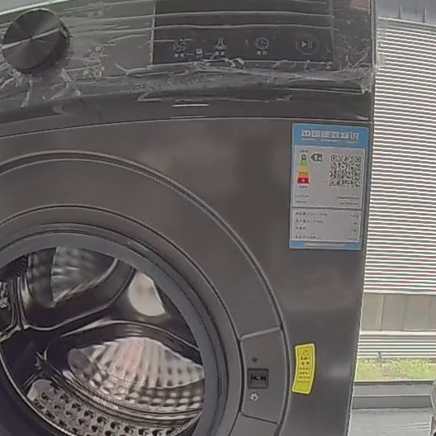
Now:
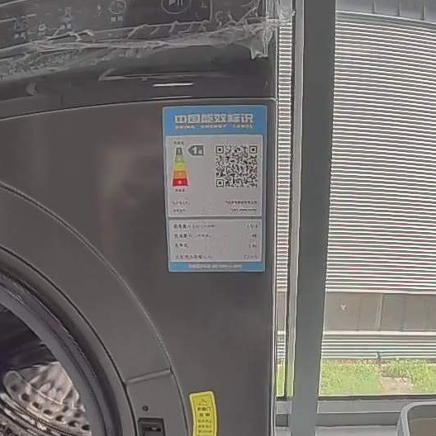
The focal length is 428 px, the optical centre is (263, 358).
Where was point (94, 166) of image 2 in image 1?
[235, 164]
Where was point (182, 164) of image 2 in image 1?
[305, 167]
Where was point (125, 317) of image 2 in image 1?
[248, 284]
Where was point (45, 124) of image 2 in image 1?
[195, 127]
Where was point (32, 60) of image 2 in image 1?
[190, 76]
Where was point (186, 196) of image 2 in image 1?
[306, 191]
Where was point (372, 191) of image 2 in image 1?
[394, 192]
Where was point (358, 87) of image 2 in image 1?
[382, 98]
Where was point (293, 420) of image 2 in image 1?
hidden
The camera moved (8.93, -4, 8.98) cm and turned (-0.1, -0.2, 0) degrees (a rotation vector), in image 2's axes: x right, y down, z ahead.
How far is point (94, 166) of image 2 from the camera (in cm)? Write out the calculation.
Same point in image 1: (235, 164)
Lens distortion: too large to triangulate
Depth by eye ~ 26.0 cm
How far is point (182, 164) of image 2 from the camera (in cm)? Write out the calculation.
Same point in image 1: (305, 167)
Lens distortion: too large to triangulate
Depth by eye ~ 25.9 cm
